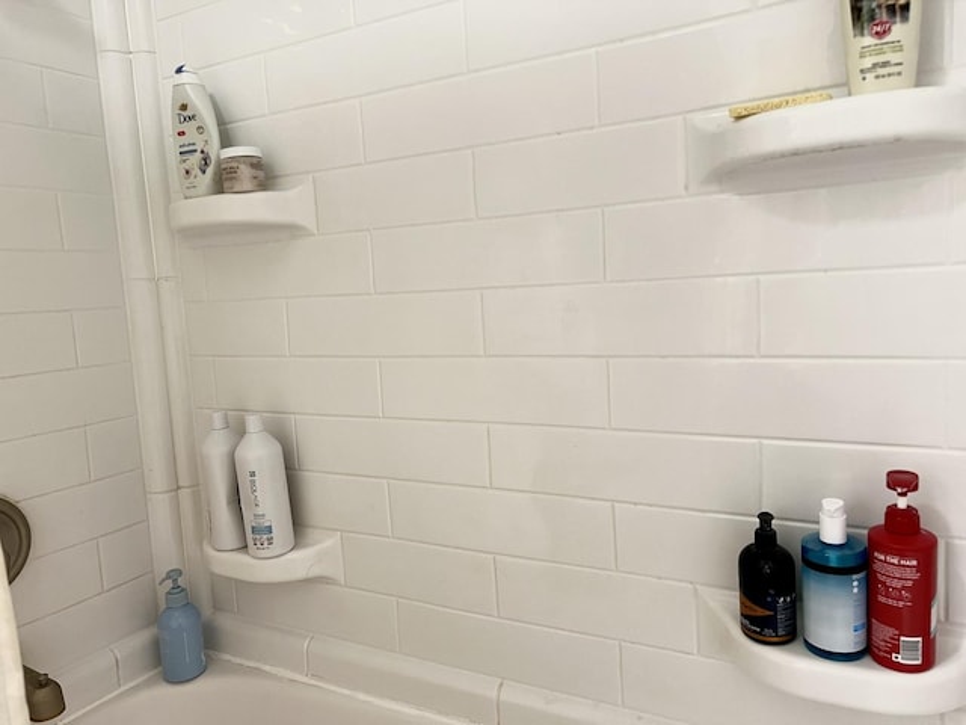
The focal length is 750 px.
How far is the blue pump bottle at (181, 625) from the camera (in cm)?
132.1
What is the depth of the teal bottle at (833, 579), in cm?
82.0
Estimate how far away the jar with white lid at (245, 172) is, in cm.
117.4
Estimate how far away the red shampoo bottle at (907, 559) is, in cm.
79.2
